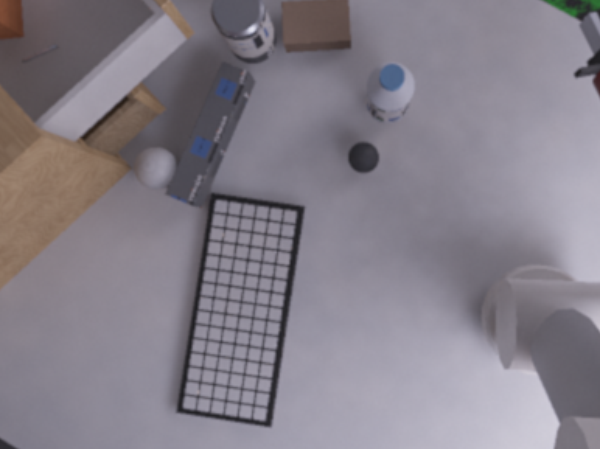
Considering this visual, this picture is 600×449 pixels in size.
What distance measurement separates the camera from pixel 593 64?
624 mm

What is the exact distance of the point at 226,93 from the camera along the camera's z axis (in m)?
0.846

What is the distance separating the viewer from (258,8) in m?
0.771

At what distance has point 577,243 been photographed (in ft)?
2.760

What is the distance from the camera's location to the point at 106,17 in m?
0.772

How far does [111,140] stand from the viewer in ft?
2.771

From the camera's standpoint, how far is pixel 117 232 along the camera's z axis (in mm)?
902

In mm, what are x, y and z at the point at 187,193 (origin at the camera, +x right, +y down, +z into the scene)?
(-147, -41, 845)

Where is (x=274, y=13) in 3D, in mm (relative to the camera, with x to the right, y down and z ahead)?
(-36, -299, 894)

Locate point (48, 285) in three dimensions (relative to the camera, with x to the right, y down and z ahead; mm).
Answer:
(-347, 84, 908)

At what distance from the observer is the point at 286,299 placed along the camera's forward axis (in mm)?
862

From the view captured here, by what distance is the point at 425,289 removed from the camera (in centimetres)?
85.9
